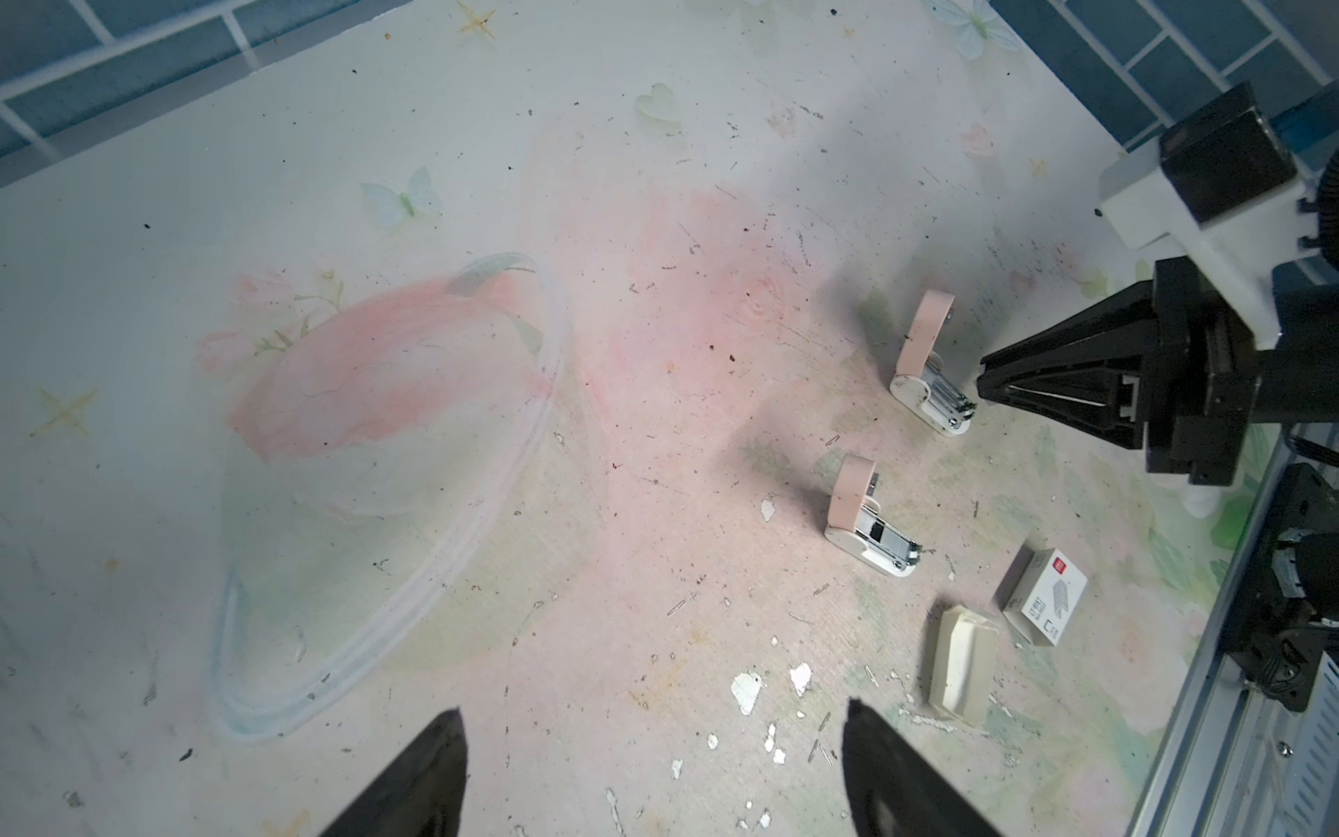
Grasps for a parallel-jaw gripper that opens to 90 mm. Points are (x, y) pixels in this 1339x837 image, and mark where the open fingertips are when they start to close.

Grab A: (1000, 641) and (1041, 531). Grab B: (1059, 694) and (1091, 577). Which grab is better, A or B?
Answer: A

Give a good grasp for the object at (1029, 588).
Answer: [[992, 564], [1068, 640]]

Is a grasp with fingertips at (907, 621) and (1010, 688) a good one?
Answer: Yes

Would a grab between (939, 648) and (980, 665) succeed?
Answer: No

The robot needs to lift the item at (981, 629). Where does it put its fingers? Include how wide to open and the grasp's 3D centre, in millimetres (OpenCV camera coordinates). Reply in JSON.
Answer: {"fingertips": [[918, 645], [996, 684]], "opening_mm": 61, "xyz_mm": [198, 128, 305]}

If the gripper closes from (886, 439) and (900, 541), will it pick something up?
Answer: No

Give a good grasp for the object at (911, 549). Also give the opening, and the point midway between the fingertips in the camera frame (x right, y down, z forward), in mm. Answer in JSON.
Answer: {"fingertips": [[843, 557], [875, 493]], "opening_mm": 46, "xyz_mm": [129, 41, 294]}

